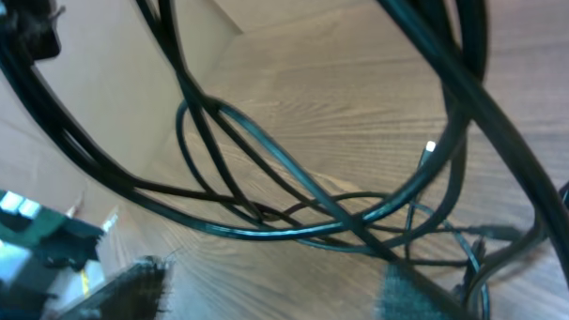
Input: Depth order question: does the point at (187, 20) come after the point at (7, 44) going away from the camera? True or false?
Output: True.
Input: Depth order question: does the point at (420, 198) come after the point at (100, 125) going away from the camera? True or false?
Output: False.
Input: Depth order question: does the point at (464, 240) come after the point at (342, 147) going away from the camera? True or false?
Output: False.
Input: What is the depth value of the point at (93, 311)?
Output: 6 centimeters.
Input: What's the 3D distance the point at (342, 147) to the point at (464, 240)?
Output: 20 centimeters.
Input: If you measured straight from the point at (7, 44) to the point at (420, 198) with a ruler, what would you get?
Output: 35 centimeters.
